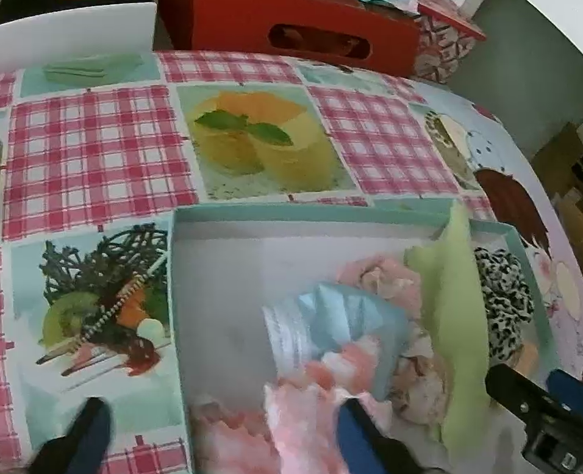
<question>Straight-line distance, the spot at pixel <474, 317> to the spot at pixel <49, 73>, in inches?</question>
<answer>About 13.9 inches apart.</answer>
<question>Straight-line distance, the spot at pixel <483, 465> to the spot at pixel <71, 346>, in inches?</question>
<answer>About 10.6 inches apart.</answer>
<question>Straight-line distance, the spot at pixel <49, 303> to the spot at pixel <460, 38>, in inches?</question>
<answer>About 27.6 inches apart.</answer>
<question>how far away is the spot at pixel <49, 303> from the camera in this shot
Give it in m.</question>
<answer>Around 0.161 metres.</answer>
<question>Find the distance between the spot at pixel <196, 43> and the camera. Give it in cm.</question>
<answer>Looks like 35.3 centimetres.</answer>
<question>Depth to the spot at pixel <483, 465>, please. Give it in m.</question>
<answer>Around 0.198 metres.</answer>
